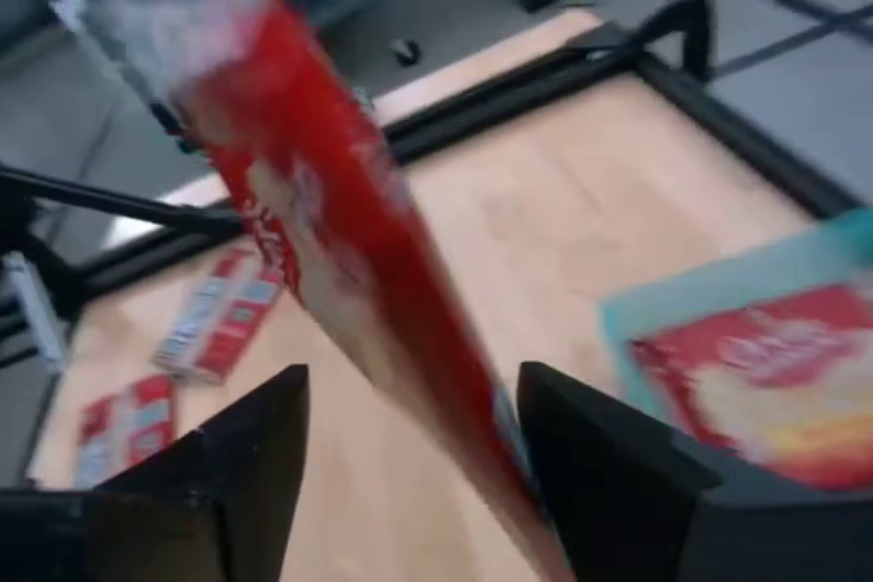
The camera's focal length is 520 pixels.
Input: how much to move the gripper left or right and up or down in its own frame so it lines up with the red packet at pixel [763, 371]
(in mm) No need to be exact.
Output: right 216, then down 86
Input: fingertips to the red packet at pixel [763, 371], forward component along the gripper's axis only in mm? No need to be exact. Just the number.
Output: 162
